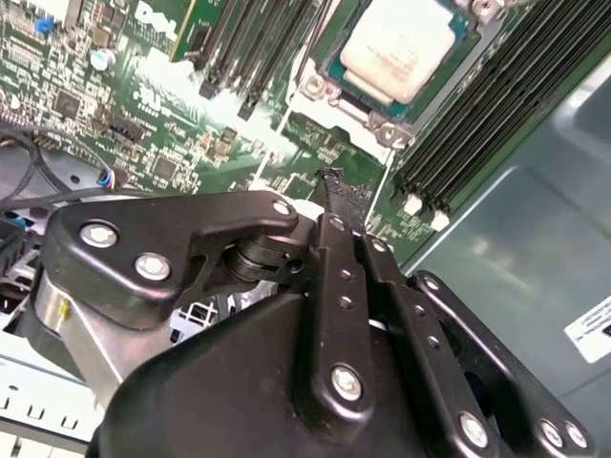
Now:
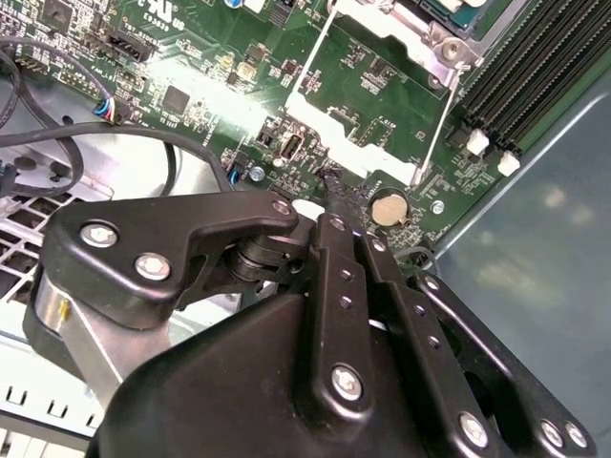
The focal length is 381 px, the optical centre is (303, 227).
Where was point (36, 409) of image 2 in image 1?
[52, 423]
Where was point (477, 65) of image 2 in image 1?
[411, 144]
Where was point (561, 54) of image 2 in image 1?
[479, 135]
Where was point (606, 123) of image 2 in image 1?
[513, 193]
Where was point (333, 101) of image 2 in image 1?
[295, 169]
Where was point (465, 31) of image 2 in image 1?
[398, 119]
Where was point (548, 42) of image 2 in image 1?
[467, 126]
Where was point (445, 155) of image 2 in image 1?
[391, 209]
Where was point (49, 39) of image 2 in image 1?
[61, 122]
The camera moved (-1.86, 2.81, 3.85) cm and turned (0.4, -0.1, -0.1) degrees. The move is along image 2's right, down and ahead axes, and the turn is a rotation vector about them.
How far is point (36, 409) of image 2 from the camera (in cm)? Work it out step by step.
In image 1: (52, 423)
Lens distortion: small
Corrected for the turn = (52, 423) rotated by (-0.4, 0.1, 0.1) degrees = (52, 426)
Disparity in y = 426 - 409 = 17 px
Pixels from centre = 426 - 227 = 199 px
Depth = (focal length * move down - pixels from centre * move ahead) / disparity = (381 * 2.81 - 199 * 3.85) / 17 = (1070.61 - 766.15) / 17 = 304.46 / 17 = 17.9 cm
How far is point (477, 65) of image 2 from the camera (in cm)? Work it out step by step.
In image 1: (411, 144)
Lens distortion: small
Corrected for the turn = (411, 144) rotated by (-0.4, 0.1, 0.1) degrees = (412, 147)
Disparity in y = 147 - 65 = 82 px
Pixels from centre = 147 - 227 = -80 px
Depth = (focal length * move down - pixels from centre * move ahead) / disparity = (381 * 2.81 - (-80) * 3.85) / 82 = (1070.61 - (-308)) / 82 = 1378.61 / 82 = 16.8 cm
